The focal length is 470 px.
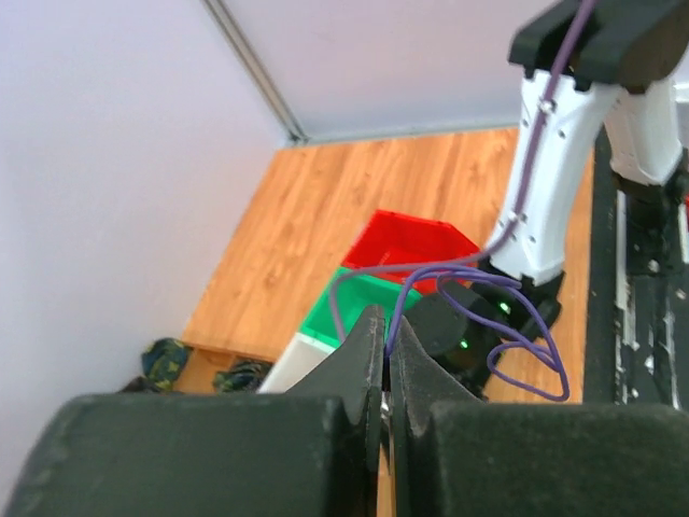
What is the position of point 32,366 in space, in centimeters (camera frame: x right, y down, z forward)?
(-43.7, 15.3, 69.0)

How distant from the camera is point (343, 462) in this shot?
1.86 inches

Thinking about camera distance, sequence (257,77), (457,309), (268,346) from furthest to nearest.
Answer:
(257,77)
(268,346)
(457,309)

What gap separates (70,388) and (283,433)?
83.1 cm

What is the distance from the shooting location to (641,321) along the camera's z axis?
0.571 meters

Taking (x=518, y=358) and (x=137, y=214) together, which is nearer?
(x=518, y=358)

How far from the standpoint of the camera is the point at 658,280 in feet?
1.929

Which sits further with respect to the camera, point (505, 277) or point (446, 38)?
point (446, 38)

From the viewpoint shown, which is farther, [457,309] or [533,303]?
[533,303]

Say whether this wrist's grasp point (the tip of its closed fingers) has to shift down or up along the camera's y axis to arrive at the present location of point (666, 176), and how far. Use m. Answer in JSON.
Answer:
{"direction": "up", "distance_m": 0.117}

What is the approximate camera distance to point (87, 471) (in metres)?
0.033

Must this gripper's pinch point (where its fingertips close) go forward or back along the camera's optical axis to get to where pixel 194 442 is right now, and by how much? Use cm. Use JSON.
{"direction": "back", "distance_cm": 11.5}

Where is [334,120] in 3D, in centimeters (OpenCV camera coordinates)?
(-2.2, -33.0, 111.9)

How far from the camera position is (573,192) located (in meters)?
0.384

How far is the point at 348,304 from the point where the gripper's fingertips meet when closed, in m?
0.613

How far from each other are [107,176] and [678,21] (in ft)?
2.556

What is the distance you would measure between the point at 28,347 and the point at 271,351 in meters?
0.339

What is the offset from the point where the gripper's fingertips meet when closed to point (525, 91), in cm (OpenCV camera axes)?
(13.1, -15.4, 21.1)

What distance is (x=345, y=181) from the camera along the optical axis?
0.975 meters

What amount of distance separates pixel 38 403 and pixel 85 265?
0.207 meters

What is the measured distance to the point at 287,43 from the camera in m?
0.981

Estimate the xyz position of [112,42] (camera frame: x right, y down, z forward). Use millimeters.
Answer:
(-373, -349, 787)

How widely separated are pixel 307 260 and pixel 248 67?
47.0 cm

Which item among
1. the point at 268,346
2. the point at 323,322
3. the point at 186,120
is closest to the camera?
the point at 323,322

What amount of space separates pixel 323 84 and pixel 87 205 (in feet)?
1.783

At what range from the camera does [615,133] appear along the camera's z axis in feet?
1.528

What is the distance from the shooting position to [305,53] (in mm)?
987
